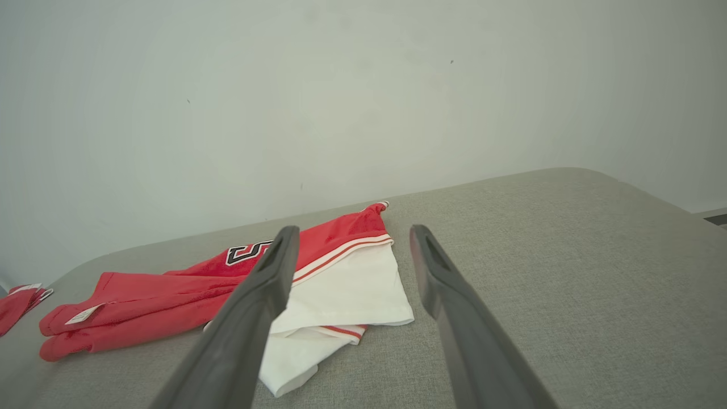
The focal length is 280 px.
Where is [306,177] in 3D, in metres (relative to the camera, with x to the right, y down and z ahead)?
(-0.131, -0.060, 0.661)

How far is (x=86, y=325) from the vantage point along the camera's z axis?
0.910 ft

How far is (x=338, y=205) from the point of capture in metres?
0.69

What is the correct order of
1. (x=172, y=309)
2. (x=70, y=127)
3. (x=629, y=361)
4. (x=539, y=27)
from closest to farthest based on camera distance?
1. (x=629, y=361)
2. (x=172, y=309)
3. (x=539, y=27)
4. (x=70, y=127)

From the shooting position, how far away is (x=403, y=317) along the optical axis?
243 mm

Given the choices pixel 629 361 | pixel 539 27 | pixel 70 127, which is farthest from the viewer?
pixel 70 127

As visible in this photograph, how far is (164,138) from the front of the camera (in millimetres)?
627

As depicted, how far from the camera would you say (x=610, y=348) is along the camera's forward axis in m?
0.20

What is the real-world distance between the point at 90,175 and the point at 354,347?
0.82m

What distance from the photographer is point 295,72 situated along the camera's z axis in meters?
0.57

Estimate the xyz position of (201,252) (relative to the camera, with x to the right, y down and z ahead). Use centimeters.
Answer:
(-26.1, 8.1, 45.2)

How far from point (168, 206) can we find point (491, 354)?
82.2cm

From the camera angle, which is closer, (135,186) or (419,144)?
(419,144)

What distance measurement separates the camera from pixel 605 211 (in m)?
0.34

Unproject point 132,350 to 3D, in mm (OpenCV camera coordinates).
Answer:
(-238, 153, 279)

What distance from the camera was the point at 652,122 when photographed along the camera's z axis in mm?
588

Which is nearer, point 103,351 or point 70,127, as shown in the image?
point 103,351

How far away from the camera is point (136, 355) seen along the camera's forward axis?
0.891ft

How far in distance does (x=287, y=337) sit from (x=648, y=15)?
831 mm

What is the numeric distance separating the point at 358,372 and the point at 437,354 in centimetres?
6.3

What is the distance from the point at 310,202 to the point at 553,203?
1.632ft

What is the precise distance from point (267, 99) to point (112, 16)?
337mm
